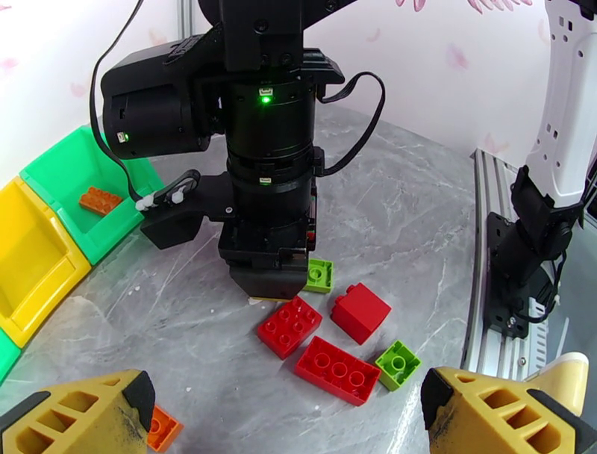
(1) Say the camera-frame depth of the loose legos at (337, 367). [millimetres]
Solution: 234 millimetres.
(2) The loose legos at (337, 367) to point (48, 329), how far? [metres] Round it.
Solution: Estimated: 0.29 metres.
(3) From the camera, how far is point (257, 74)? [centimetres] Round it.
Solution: It's roughly 13 centimetres from the lens.
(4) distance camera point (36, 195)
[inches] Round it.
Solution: 10 inches or so.
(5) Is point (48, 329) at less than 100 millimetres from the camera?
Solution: Nope.
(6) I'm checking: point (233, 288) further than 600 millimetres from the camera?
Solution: Nope.
